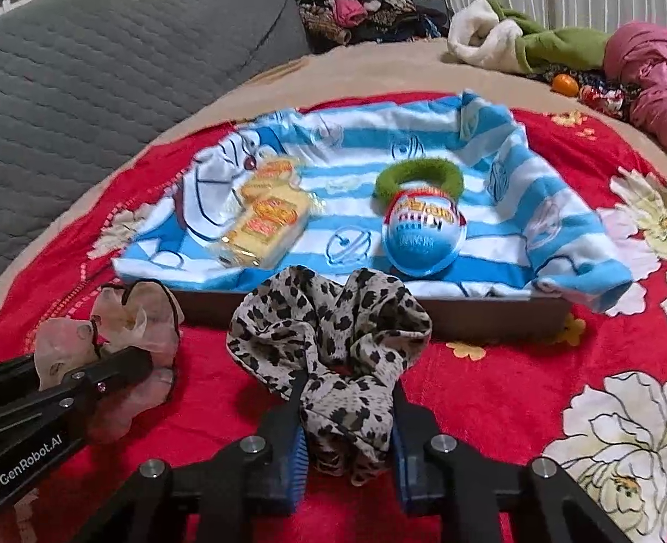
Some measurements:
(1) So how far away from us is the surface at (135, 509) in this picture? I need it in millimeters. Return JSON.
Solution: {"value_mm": 46}
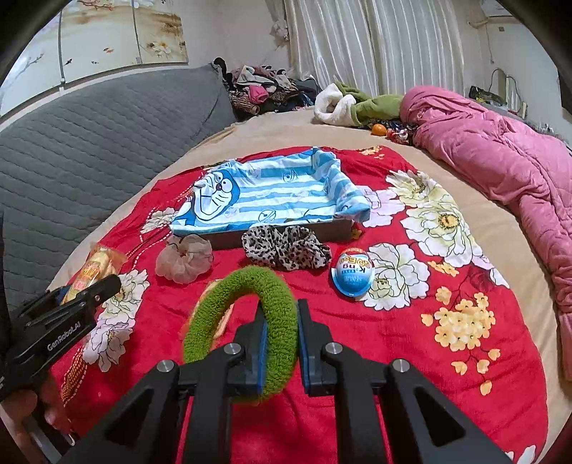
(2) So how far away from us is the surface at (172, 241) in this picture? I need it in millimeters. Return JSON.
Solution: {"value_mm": 314}
